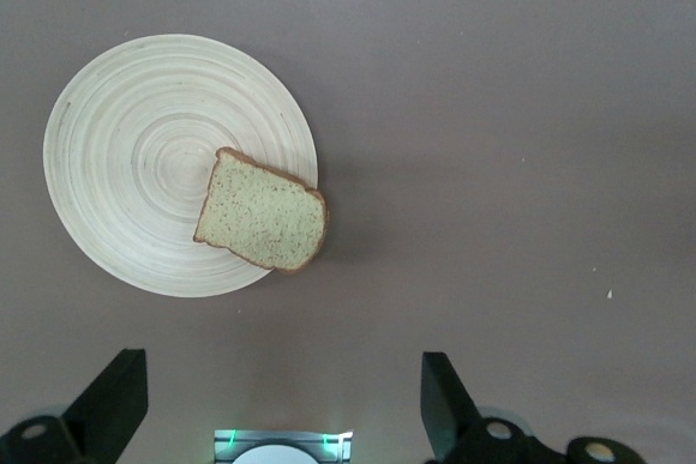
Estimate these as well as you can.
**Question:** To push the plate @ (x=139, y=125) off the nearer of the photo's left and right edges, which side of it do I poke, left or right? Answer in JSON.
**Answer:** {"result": "right"}

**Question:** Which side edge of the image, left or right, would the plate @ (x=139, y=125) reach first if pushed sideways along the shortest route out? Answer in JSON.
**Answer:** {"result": "left"}

